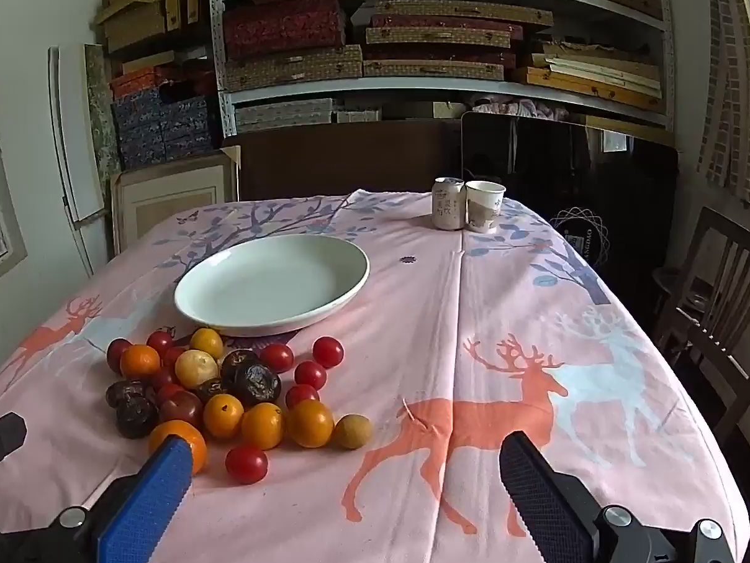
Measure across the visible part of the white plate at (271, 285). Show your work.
True size: about 25.3 cm
Edges: (174, 302), (368, 269)
Apparent size = sqrt((368 - 174)^2 + (302 - 269)^2) = 197 px
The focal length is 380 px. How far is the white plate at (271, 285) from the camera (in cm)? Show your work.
Depth = focal length * true size / apparent size = 380 * 25.3 / 197 = 48.8 cm
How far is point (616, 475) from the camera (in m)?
0.229
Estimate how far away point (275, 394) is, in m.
0.337
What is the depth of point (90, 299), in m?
0.534
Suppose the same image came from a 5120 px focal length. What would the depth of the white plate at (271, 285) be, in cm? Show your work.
Depth = focal length * true size / apparent size = 5120 * 25.3 / 197 = 657.5 cm
